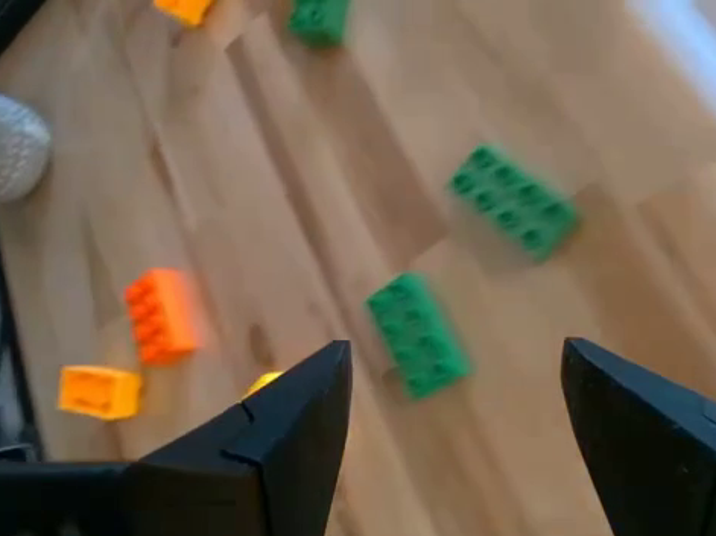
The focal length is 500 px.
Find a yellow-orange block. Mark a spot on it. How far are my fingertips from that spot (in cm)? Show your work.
Where the fingertips would meet: pixel (463, 358), depth ~ 10.9 cm
Yellow-orange block: pixel (99, 389), depth ~ 36.7 cm
Forward = object depth - fingertip depth = 36.7 - 10.9 = 25.8 cm
Right of the fingertips ~ -24.8 cm
Down from the fingertips ~ 6.8 cm
Straight-line distance = sqrt(forward**2 + right**2 + down**2) = sqrt(25.8**2 + (-24.8)**2 + 6.8**2) = 36.4 cm
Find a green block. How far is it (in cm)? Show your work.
Position in the image: (421, 340)
Edges: (391, 283), (443, 386)
Apparent size = sqrt((443 - 391)**2 + (386 - 283)**2) = 115 px
Physical size ~ 6.2 cm
Depth = focal length * physical size / apparent size = 500 * 6.2 / 115 = 27.0 cm
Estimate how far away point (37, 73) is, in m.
0.486
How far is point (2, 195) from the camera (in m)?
0.434
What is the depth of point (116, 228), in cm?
40.9
